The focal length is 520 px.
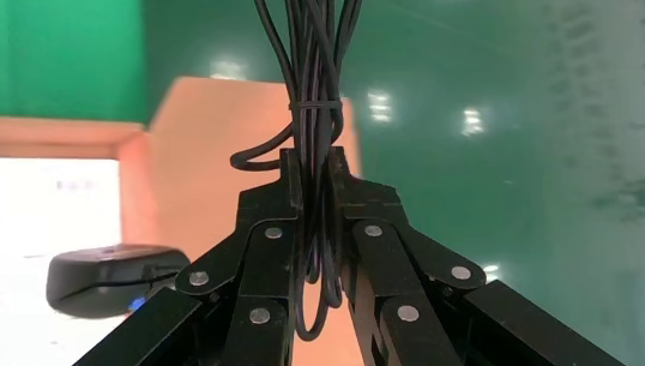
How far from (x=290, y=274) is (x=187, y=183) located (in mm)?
319

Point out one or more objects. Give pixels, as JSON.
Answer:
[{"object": "bundled mouse cord", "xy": [309, 23]}]

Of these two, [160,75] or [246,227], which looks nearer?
[246,227]

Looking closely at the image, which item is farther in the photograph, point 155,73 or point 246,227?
point 155,73

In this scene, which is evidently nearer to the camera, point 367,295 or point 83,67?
point 367,295

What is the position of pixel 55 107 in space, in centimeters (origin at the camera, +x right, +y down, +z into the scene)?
(-21.6, -6.1, 40.3)

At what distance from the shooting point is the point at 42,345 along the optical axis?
0.374 metres

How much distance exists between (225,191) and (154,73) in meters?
0.139

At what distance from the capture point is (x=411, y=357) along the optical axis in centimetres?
8.2

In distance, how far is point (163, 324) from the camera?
88mm

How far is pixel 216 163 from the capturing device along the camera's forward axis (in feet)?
1.382

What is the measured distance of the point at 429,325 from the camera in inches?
3.50

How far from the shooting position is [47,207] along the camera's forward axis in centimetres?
38.8

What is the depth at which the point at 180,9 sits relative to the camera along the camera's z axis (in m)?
0.500

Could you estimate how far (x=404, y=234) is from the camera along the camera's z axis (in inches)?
4.64

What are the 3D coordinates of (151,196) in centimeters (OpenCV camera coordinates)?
(-13.0, 1.0, 38.7)

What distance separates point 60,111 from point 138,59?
0.089m

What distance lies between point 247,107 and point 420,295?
366 millimetres
